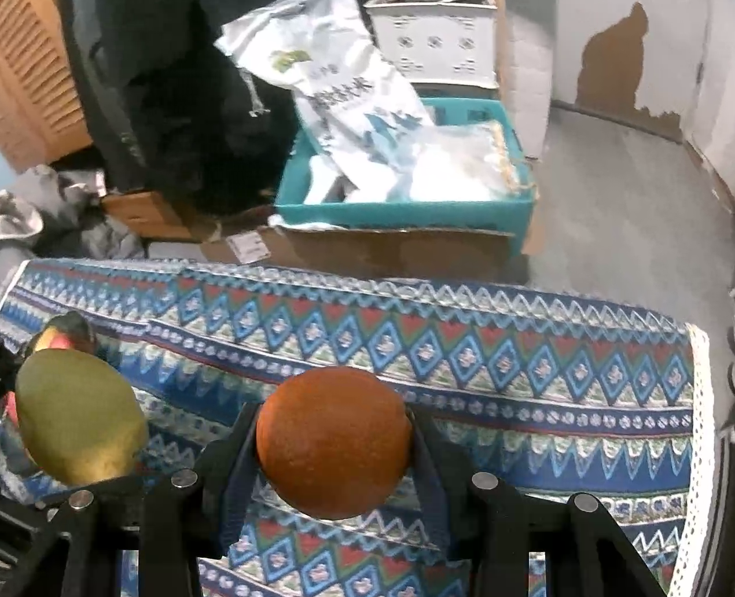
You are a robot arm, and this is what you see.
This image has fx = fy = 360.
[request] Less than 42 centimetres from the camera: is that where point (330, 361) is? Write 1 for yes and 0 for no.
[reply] 1
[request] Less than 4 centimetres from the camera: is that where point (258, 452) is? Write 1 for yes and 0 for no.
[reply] 0
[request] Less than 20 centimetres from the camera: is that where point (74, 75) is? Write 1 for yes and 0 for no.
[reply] 0
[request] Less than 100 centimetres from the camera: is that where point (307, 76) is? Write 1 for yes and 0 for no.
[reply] 1
